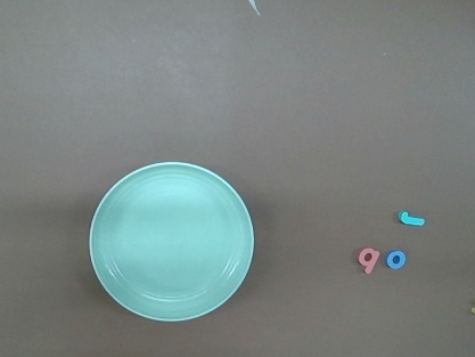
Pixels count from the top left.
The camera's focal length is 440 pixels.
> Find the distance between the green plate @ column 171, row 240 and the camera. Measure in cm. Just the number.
55.5
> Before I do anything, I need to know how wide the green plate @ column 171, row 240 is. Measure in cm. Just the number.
19.8
